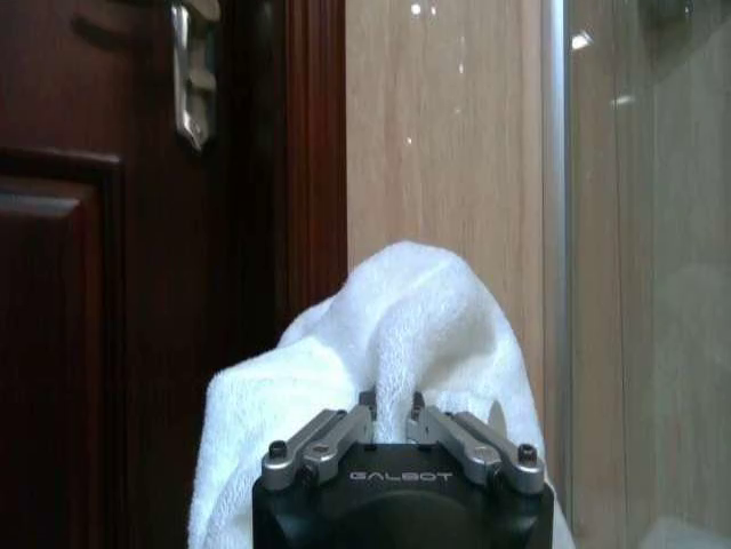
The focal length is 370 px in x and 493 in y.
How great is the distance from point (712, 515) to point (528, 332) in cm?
32.8

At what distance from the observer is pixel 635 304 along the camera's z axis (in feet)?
2.129

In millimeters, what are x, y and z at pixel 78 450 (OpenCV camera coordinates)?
(-274, 122, 348)

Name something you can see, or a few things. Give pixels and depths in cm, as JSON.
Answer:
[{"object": "towel", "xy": [388, 344], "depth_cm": 18.8}]

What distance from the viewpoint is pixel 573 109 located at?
2.387 ft

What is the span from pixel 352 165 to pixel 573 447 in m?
0.600

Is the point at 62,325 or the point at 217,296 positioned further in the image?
the point at 217,296

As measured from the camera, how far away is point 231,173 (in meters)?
0.434

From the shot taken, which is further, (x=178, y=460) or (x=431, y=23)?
(x=431, y=23)

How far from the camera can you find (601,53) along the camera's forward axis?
0.701 metres

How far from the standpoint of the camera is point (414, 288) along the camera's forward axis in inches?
8.16

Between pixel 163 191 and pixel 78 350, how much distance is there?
140 mm

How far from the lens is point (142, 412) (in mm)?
380

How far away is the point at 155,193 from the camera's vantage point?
1.276 ft

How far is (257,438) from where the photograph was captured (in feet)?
0.573

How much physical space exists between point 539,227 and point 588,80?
23.2cm

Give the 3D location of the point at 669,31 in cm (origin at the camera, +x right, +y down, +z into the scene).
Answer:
(50.7, -31.0, 62.0)

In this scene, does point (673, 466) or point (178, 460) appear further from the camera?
point (673, 466)
